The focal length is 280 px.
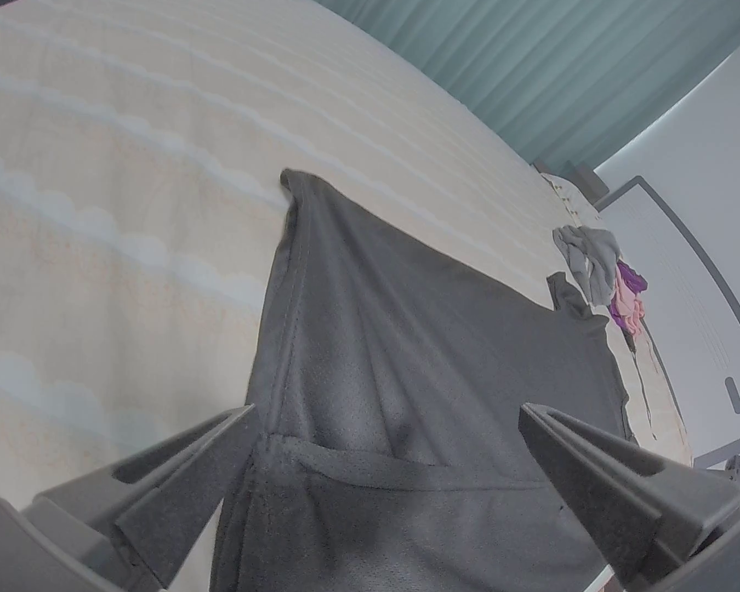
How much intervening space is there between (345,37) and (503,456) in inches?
35.30

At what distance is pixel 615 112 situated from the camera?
115.2cm

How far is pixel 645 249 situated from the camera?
1067 mm

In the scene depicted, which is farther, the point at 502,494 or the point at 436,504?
the point at 502,494

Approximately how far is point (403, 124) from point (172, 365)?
0.440 m

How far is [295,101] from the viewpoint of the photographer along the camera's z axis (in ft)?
0.846

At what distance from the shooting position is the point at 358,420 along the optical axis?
5.35 inches

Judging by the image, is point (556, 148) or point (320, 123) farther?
point (556, 148)

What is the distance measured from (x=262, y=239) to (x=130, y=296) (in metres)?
0.078

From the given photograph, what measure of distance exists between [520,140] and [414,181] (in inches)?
65.22

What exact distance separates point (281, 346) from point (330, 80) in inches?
15.24

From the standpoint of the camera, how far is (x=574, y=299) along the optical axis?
16.33 inches

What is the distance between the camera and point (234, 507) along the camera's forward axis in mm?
89

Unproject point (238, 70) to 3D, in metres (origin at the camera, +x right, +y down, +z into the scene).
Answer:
(-0.142, -0.231, 0.231)

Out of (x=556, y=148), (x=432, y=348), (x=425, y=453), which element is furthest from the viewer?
(x=556, y=148)

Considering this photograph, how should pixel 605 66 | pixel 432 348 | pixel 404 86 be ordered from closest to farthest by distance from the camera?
pixel 432 348 < pixel 404 86 < pixel 605 66

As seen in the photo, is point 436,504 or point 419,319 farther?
point 419,319

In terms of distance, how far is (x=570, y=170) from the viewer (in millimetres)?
1567

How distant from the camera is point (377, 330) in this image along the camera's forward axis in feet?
0.572

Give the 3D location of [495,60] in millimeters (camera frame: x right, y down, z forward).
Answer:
(637, -1210, 1091)

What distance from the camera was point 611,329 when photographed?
22.53 inches

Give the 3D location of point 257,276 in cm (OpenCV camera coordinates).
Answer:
(-6.1, -1.0, 14.9)

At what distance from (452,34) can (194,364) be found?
165.7cm
